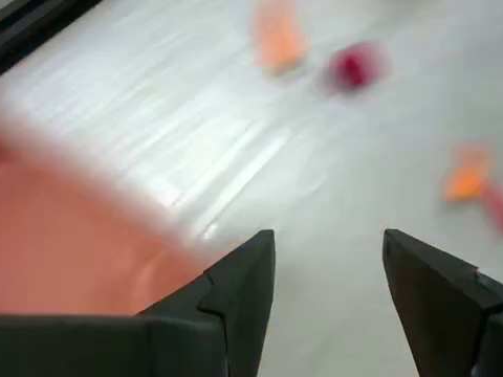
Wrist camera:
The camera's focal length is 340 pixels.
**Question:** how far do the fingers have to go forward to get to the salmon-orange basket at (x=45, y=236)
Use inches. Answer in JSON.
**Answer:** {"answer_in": 3.7}

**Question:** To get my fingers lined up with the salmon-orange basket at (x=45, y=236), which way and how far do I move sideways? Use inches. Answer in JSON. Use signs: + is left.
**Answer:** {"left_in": 6.8}

